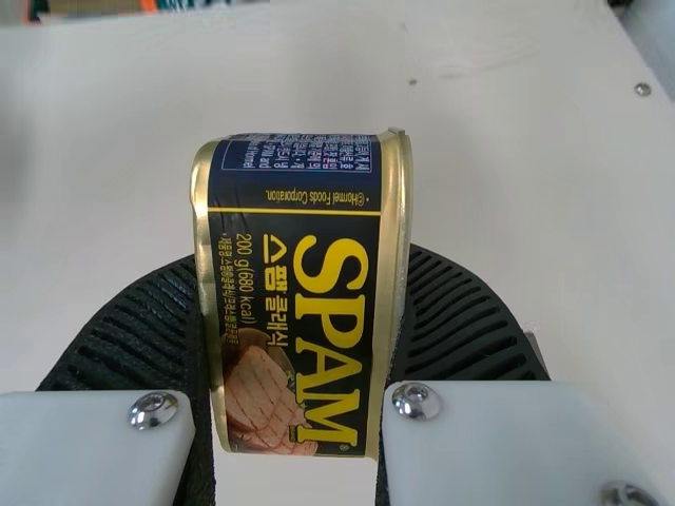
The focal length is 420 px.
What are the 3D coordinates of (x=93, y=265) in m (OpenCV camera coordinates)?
(-0.185, 0.009, 0.310)

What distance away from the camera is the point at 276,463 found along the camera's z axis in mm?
254

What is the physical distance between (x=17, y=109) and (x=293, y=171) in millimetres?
420

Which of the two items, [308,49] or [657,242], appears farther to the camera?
[308,49]

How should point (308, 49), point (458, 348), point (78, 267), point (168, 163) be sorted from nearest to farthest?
point (458, 348) → point (78, 267) → point (168, 163) → point (308, 49)

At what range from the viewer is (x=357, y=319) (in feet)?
0.301

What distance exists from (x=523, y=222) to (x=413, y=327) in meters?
0.277

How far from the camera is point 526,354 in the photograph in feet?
0.257

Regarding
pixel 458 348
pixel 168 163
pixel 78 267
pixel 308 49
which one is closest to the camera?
pixel 458 348

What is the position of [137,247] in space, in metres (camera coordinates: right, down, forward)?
(-0.154, -0.004, 0.316)

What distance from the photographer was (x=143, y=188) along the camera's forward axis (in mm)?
340

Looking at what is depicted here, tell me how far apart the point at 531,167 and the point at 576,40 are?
7.02 inches

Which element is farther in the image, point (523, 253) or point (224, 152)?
point (523, 253)

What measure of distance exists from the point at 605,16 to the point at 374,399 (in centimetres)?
52.1

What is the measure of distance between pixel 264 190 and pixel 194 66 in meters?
0.378

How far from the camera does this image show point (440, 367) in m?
0.077

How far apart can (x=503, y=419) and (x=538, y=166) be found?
0.341 m

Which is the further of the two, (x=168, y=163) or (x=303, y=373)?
(x=168, y=163)

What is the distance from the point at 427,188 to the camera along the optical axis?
34.1cm

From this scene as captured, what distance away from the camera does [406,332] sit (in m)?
0.086

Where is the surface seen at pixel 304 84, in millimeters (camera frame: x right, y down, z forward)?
(-32, -159, 390)

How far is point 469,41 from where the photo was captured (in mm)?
418

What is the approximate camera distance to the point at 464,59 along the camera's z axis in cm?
40.6
